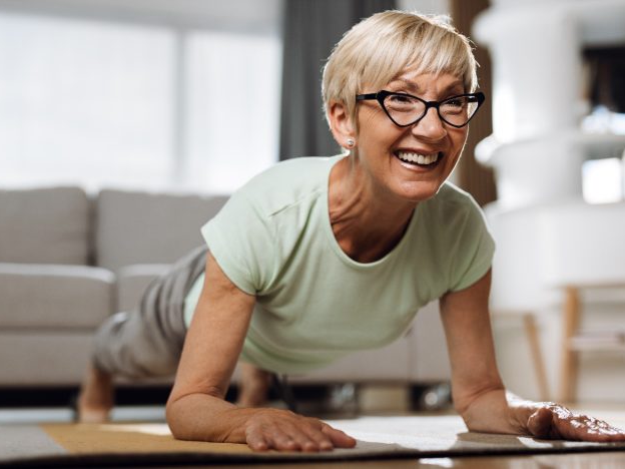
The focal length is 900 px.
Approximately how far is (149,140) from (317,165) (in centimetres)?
355

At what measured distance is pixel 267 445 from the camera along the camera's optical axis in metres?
1.20

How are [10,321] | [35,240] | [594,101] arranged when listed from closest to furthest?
1. [10,321]
2. [35,240]
3. [594,101]

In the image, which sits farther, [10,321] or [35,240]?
[35,240]

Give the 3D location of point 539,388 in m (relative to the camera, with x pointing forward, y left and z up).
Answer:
(3.93, -0.99, -0.67)

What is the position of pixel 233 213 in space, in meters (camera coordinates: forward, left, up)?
(1.50, 0.13, 0.03)

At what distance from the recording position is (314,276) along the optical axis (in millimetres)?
1563

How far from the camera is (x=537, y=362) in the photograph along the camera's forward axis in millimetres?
3906

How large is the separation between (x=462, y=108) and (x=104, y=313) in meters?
2.02

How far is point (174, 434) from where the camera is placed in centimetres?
147

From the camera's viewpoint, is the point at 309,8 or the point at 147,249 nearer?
the point at 147,249

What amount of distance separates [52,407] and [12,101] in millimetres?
1978

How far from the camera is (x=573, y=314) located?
12.0 feet

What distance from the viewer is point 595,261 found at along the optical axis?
365 centimetres

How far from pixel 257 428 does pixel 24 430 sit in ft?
3.02

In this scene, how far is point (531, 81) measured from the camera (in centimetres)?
412

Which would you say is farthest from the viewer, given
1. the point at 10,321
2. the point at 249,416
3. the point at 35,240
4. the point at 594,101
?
the point at 594,101

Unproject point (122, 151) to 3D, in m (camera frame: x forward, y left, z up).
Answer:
(4.98, 1.05, 0.46)

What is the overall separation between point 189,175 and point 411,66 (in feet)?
12.5

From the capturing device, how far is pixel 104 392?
8.67 feet

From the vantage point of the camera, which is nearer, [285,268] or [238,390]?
[285,268]

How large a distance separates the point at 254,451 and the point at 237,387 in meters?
2.20

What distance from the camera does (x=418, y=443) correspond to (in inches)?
55.3
